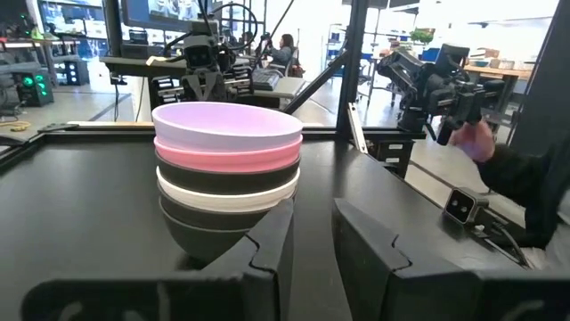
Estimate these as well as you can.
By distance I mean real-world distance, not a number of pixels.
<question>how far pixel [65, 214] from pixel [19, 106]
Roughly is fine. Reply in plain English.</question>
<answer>I get 5.6 meters.</answer>
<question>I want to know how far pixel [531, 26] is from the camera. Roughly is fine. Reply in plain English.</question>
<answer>Its depth is about 3.1 meters.</answer>
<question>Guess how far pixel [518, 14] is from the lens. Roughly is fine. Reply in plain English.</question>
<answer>Roughly 3.3 meters from the viewpoint.</answer>
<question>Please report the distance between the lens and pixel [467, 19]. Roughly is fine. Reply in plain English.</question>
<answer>Around 3.8 meters.</answer>
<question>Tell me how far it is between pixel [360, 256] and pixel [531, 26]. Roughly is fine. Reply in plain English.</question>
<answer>It comes to 4.3 meters.</answer>
